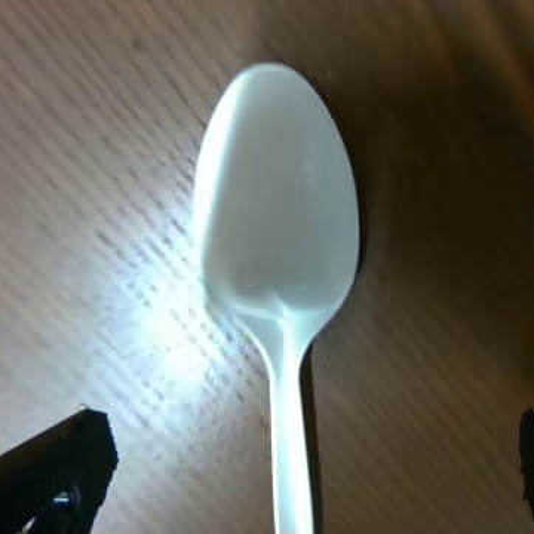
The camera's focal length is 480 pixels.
With a tolerance of 0.02 m, is the gripper pointed at the white plastic spoon at (275, 192)?
Answer: no
